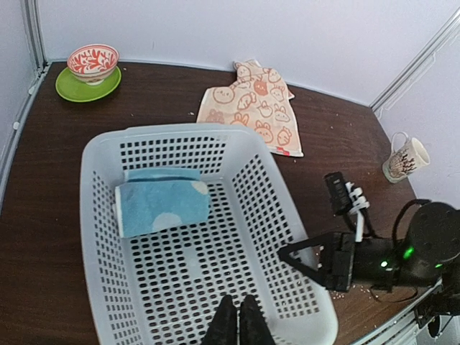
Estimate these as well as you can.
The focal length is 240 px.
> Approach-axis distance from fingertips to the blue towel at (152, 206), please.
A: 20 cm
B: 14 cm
A: 20 cm
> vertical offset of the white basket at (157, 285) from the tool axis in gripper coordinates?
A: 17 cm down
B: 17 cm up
A: 17 cm down
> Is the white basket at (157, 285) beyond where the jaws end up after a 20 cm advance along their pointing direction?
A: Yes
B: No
B: No
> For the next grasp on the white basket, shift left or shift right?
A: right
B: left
B: left
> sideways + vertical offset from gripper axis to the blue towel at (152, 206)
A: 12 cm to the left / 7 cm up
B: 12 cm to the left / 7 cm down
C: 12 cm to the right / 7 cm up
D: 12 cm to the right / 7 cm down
B: 12 cm to the left / 7 cm down
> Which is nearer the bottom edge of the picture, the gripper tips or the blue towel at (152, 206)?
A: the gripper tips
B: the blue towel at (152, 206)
A: the gripper tips
